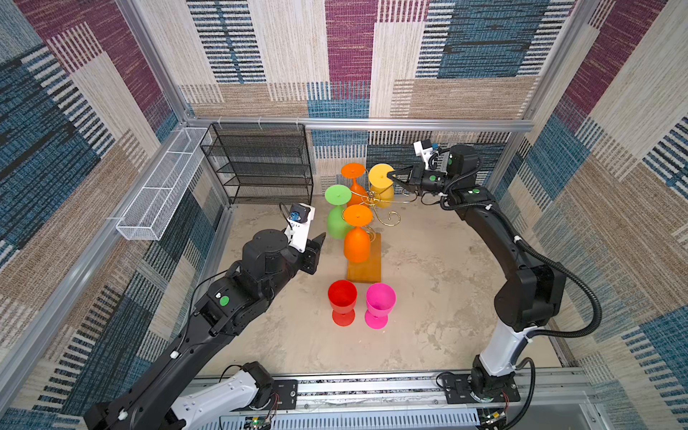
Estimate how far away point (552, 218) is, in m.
0.887
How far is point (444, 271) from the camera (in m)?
0.995
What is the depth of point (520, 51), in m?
0.821
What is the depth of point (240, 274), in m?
0.463
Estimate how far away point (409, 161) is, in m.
1.146
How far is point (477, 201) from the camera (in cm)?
61.0
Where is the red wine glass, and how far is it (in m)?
(341, 292), 0.777 m
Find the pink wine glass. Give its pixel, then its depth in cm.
(381, 298), 81.3 cm
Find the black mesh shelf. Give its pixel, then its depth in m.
(256, 158), 1.108 m
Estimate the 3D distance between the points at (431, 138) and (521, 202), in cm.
42.3
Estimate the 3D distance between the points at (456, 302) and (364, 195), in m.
0.488
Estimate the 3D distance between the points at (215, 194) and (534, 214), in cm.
126.7
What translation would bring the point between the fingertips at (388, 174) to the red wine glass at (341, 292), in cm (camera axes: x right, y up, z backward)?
-13.4, -33.7, -0.4
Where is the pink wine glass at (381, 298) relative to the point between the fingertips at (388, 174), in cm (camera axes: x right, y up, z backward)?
-1.4, -36.2, -3.9
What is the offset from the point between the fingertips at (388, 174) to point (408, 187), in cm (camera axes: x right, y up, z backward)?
4.6, -4.2, 4.6
